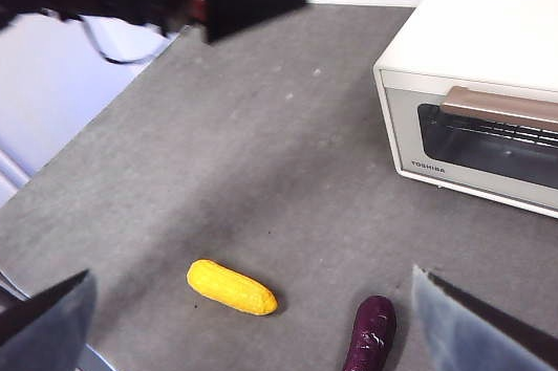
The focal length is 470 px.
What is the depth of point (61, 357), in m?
0.106
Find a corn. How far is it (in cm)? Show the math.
Pixel: (231, 288)
Edges: (226, 305), (239, 273)
Span in pixels = sqrt((239 - 226)**2 + (305 - 273)**2) = 35 px
True span ~ 4.1 cm
Depth = focal length * true span / span in pixels = 470 * 4.1 / 35 = 55.1 cm
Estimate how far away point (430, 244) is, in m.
0.558
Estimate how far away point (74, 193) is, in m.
0.863
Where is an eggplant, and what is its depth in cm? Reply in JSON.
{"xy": [364, 354], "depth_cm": 46.8}
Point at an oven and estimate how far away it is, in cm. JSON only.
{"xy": [488, 77], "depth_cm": 41.7}
